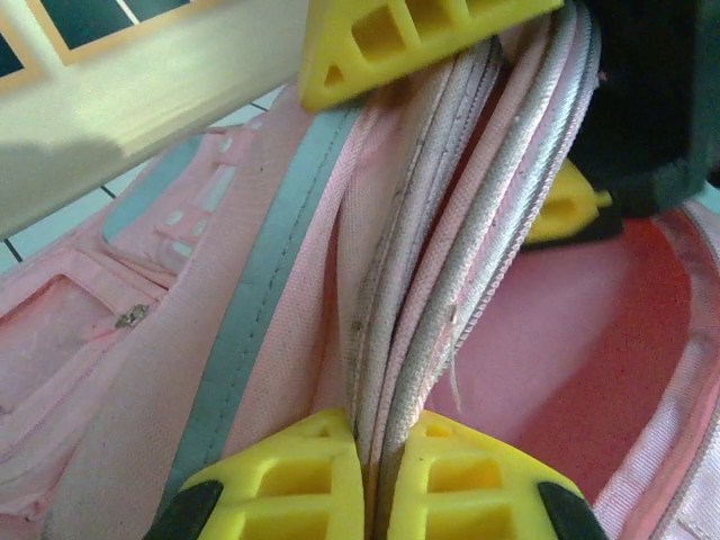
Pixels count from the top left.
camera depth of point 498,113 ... 8.7 centimetres
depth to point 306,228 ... 9.8 centimetres
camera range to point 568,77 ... 8.7 centimetres
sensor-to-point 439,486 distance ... 7.1 centimetres
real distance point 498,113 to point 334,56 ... 3.5 centimetres
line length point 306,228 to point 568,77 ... 6.1 centimetres
